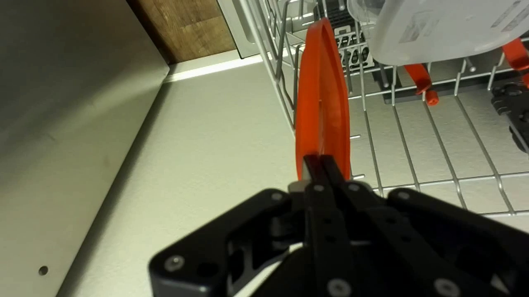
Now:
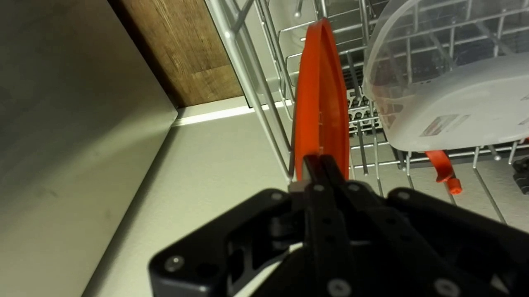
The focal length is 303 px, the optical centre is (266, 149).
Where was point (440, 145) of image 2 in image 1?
[419, 58]
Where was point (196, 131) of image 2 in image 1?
[188, 86]
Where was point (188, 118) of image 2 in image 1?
[180, 73]
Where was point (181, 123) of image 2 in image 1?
[173, 78]
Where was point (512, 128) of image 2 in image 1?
[486, 34]
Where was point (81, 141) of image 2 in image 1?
[75, 90]
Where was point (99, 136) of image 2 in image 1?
[92, 87]
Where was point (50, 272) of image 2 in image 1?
[56, 212]
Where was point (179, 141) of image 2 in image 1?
[171, 97]
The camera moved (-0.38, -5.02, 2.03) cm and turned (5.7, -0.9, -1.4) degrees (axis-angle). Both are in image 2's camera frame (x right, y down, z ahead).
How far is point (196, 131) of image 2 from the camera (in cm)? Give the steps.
Match in image 1: (188, 86)
Lens distortion: small
Corrected for the turn = (188, 86) rotated by (-5.7, 0.9, 1.4) degrees = (195, 115)
Shift in y = 115 − 131 = -16 px
Pixels from centre = 115 − 149 = -34 px
Depth = (focal length × move down − pixels from centre × move ahead) / shift = (303 × (-5.02) − (-34) × 2.03) / (-16) = (-1521.06 − (-69.02)) / (-16) = -1452.04 / (-16) = 90.8 cm
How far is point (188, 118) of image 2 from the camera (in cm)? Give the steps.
Match in image 1: (180, 73)
Lens distortion: small
Corrected for the turn = (180, 73) rotated by (-5.7, 0.9, 1.4) degrees = (188, 103)
Shift in y = 103 − 118 = -15 px
Pixels from centre = 103 − 149 = -46 px
Depth = (focal length × move down − pixels from centre × move ahead) / shift = (303 × (-5.02) − (-46) × 2.03) / (-15) = (-1521.06 − (-93.38)) / (-15) = -1427.68 / (-15) = 95.2 cm
